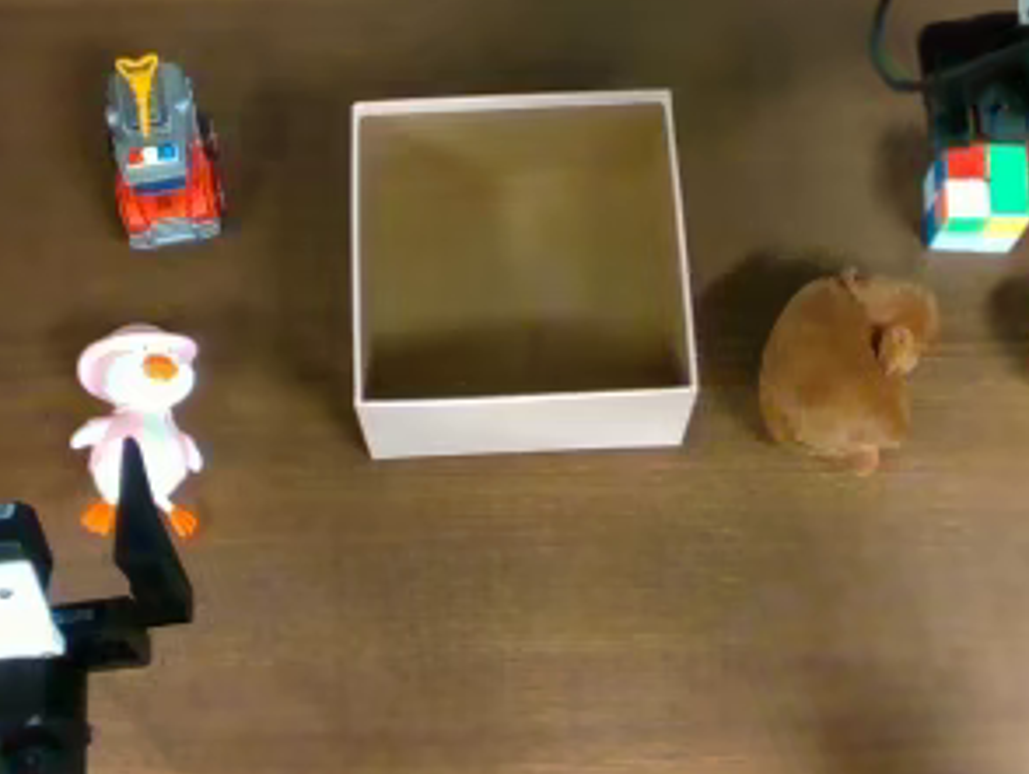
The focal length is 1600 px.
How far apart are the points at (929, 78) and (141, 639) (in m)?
0.483
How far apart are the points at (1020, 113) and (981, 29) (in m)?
0.047
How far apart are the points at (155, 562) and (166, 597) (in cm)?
2.9
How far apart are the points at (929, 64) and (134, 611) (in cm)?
48.3
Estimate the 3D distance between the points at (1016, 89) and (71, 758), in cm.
55.3
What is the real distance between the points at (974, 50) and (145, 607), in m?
0.494
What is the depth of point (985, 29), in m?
0.815
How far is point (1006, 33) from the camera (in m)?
0.815
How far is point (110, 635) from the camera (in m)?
0.707
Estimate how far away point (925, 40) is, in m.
0.835
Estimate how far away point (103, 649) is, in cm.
72.2
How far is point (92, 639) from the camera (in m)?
0.708
